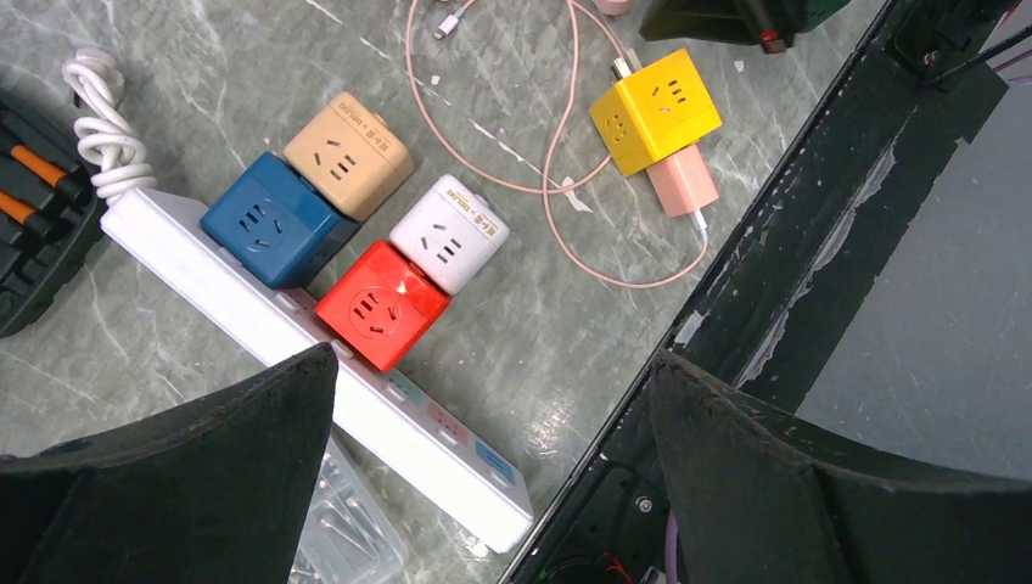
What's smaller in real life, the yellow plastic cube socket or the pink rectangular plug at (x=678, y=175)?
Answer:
the pink rectangular plug
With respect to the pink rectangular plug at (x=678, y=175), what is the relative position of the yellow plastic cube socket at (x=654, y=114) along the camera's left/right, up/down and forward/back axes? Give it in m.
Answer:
0.021 m to the left, 0.036 m up, 0.017 m back
